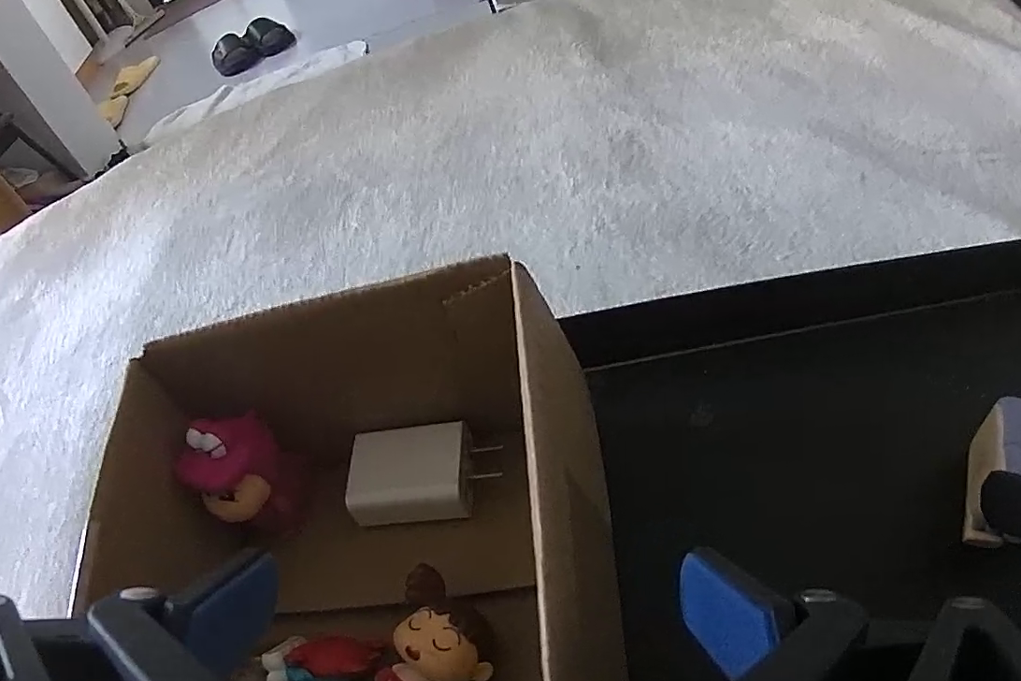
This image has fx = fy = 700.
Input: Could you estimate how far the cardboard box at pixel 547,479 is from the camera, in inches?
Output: 6.9 in
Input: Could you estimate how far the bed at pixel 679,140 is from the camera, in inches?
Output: 15.1 in
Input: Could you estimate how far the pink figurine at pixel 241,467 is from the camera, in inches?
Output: 9.6 in
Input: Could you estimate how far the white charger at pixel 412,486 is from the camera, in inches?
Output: 10.2 in
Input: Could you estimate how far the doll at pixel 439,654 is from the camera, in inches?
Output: 8.5 in
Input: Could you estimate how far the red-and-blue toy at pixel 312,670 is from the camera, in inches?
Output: 8.9 in
